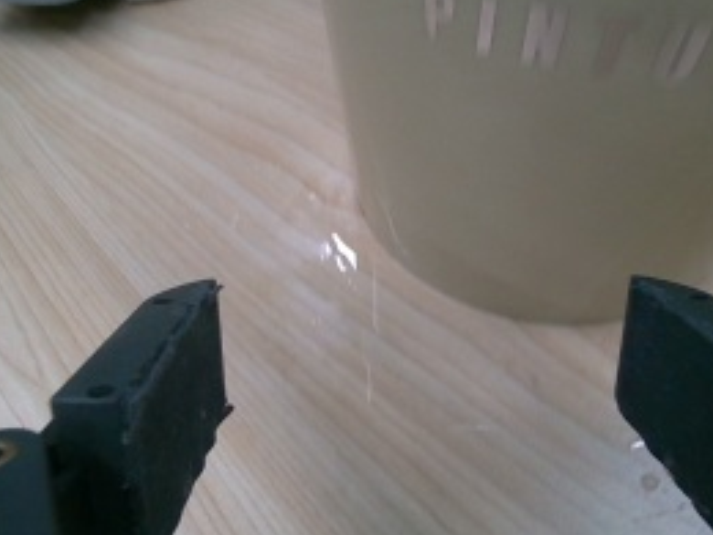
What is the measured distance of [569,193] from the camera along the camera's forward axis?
133mm

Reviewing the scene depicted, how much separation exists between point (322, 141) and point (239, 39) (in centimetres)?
7.9

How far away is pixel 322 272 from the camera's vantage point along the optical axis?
19.5 centimetres

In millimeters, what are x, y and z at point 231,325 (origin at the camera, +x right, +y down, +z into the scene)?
(-39, 18, 185)

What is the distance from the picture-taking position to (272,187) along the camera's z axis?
217 millimetres

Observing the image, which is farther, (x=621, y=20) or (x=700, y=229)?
(x=700, y=229)

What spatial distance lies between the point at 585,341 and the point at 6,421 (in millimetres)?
169

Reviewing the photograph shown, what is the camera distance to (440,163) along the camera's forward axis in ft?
0.472

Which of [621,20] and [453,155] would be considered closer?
[621,20]

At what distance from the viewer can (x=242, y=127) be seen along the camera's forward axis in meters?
0.237

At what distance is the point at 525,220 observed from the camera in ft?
0.472

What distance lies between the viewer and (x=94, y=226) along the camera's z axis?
21.1 centimetres

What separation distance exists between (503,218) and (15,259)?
16.3 centimetres

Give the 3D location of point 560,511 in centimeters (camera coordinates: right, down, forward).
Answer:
(5.2, 6.2, 14.9)

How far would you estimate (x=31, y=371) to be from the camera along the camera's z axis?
17.9 centimetres

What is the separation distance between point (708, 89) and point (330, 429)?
4.72 inches

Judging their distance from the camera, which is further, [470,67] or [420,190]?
[420,190]
